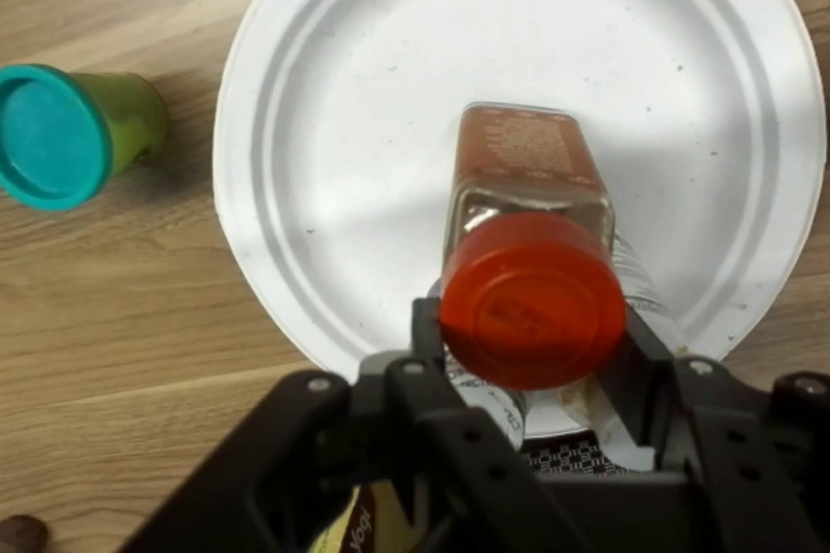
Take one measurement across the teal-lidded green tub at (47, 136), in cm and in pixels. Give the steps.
True span ≈ 4.9 cm
Edge pixels: (60, 211), (74, 73)
Apparent span = √((74 − 60)² + (211 − 73)²) = 139 px
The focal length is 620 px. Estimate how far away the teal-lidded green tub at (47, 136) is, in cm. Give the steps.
Depth = focal length × true span ÷ apparent span = 620 × 4.9 ÷ 139 = 21.9 cm
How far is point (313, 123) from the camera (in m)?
0.25
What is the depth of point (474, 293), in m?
0.14
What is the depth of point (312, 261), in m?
0.27
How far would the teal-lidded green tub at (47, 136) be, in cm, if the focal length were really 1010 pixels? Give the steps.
Depth = focal length × true span ÷ apparent span = 1010 × 4.9 ÷ 139 = 35.6 cm
